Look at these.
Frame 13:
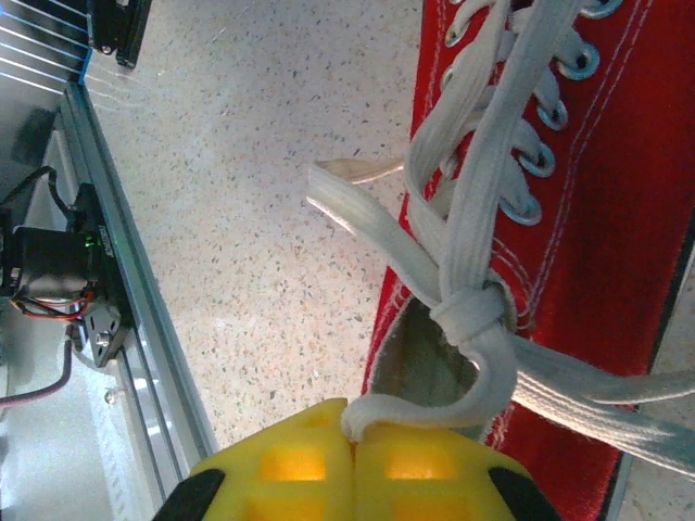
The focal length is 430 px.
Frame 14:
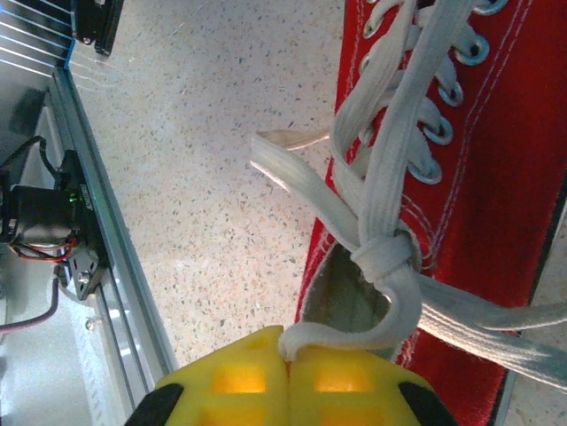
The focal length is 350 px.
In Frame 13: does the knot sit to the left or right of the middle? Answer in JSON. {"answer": "right"}
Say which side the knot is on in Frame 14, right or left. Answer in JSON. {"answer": "right"}
